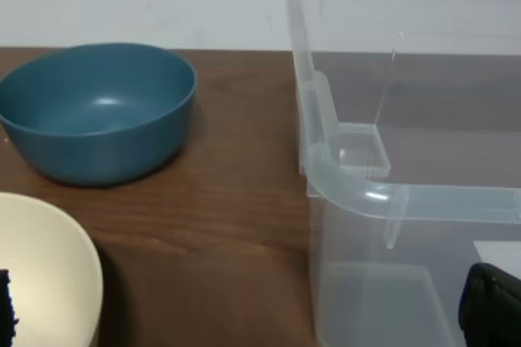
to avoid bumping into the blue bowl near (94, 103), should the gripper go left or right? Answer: right
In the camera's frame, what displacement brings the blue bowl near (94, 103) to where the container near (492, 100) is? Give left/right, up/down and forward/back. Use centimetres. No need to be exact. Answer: right by 37cm, then up by 0cm, then back by 5cm
